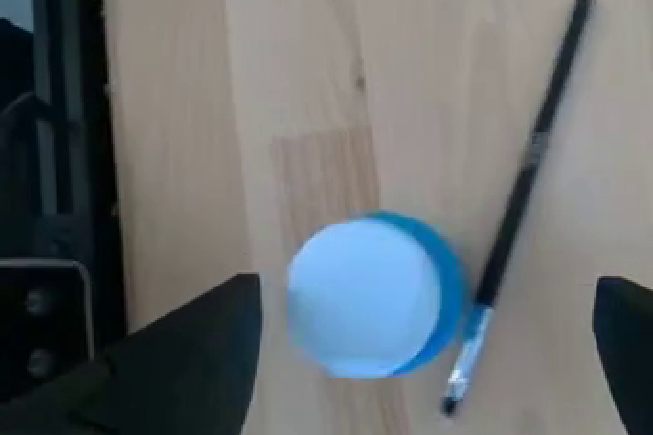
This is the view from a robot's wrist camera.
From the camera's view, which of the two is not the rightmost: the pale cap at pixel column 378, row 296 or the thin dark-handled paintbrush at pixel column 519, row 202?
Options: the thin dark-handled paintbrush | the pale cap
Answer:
the pale cap
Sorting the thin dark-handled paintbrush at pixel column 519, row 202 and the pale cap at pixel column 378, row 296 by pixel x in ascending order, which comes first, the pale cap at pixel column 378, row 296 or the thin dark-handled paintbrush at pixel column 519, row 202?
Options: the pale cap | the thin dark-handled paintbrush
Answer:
the pale cap
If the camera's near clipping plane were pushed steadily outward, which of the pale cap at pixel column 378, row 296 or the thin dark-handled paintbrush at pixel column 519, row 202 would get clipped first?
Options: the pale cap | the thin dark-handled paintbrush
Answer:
the pale cap
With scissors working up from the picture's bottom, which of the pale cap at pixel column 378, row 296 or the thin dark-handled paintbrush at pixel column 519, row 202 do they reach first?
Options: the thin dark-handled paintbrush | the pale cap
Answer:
the pale cap
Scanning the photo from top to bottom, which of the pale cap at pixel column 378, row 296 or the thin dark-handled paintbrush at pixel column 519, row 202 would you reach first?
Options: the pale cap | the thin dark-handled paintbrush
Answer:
the thin dark-handled paintbrush
